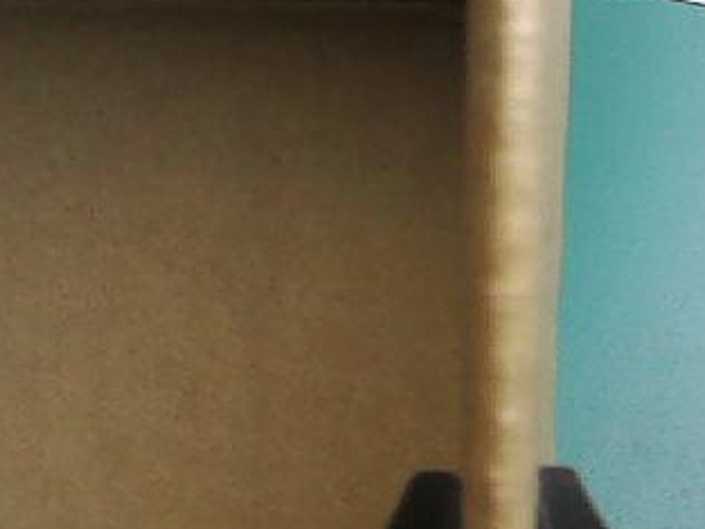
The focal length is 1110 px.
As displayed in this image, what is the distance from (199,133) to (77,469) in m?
0.068

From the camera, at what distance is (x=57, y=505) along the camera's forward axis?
220 millimetres

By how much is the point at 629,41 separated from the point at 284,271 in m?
0.472

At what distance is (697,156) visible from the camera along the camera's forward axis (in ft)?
1.893

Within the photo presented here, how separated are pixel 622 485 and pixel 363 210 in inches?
12.67

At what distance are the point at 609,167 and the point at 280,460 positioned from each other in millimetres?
412

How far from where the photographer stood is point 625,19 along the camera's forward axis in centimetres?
64.0

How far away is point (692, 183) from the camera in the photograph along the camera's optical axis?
56.8 centimetres

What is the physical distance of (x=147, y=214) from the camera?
0.710 ft

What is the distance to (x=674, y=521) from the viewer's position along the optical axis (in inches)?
18.65

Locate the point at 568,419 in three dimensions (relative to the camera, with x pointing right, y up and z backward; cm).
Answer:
(10.0, -7.3, -51.1)

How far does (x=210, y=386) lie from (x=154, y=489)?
0.022 meters

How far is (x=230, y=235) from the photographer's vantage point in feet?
0.701

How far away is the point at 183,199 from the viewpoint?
8.47 inches

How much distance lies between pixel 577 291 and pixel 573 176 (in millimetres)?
73

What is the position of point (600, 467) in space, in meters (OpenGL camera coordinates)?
(0.112, -0.092, -0.495)

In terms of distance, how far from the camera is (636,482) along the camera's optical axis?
1.599ft

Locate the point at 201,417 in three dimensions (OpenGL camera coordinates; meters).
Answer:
(-0.028, -0.029, -0.215)
